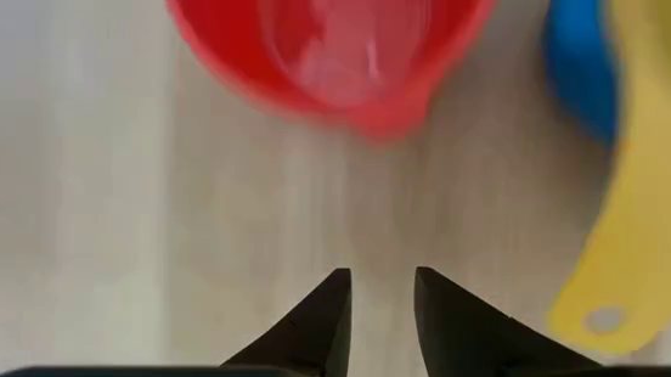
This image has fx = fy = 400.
[request] The distance from the gripper fingertips to the red cup at pixel (334, 49) is what (cm)? Return JSON.
[reply] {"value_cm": 8.4}
